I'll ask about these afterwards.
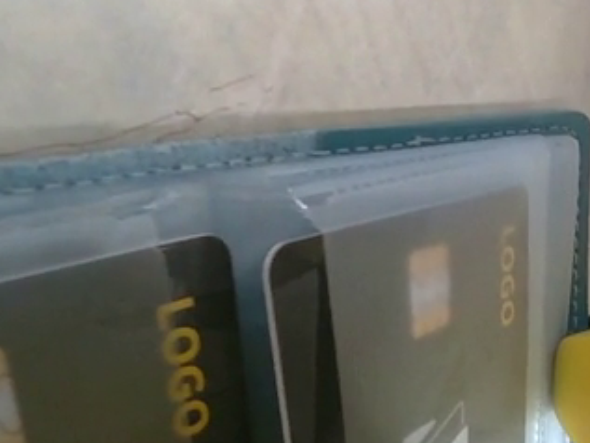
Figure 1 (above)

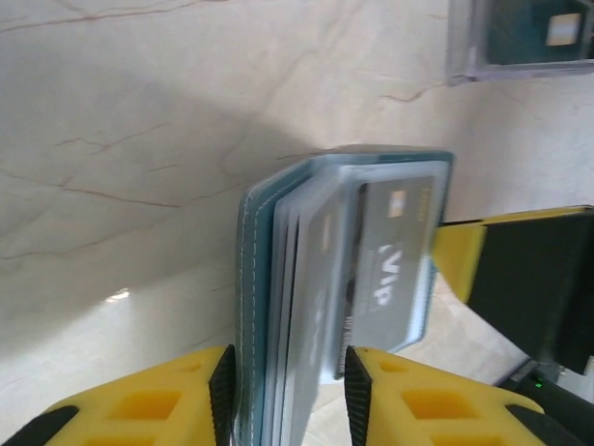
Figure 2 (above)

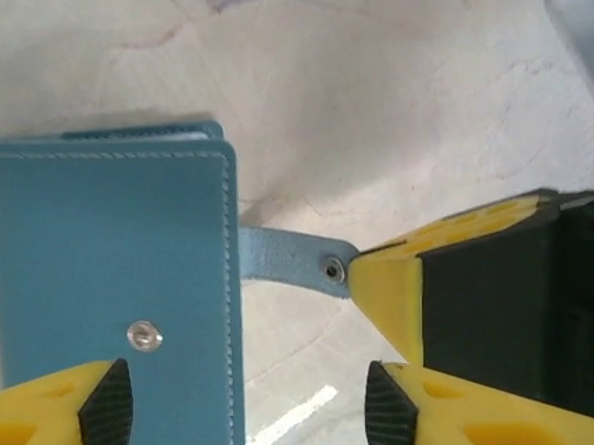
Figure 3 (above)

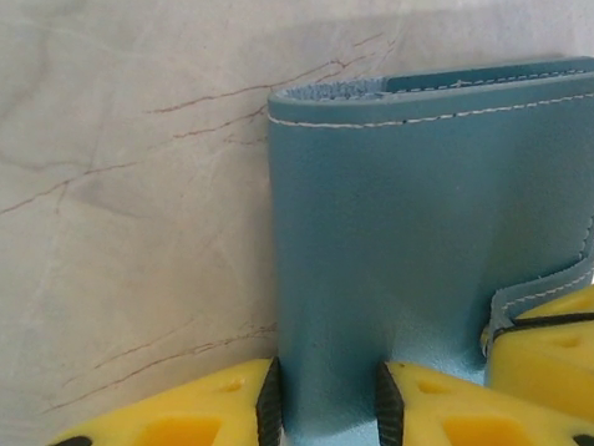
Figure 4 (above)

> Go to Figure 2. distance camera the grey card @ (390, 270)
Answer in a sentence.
It's about 16.7 centimeters away.
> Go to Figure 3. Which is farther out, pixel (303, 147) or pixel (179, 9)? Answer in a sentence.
Pixel (303, 147) is further away.
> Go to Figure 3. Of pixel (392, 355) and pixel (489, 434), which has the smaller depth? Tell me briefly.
Pixel (489, 434), I think.
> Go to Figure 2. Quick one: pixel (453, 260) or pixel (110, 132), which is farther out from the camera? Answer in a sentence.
Pixel (453, 260) is more distant.
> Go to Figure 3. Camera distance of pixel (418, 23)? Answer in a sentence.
I'd estimate 27.1 centimeters.
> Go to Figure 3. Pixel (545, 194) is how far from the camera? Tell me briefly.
Estimated at 18.0 centimeters.
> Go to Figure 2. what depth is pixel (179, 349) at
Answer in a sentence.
It's roughly 12.5 centimeters from the lens.
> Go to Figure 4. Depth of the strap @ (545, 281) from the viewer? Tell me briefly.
9.8 centimeters or so.
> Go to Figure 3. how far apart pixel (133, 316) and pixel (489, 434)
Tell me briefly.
Just about 9.9 centimeters.
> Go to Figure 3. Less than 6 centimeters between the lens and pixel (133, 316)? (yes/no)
No.
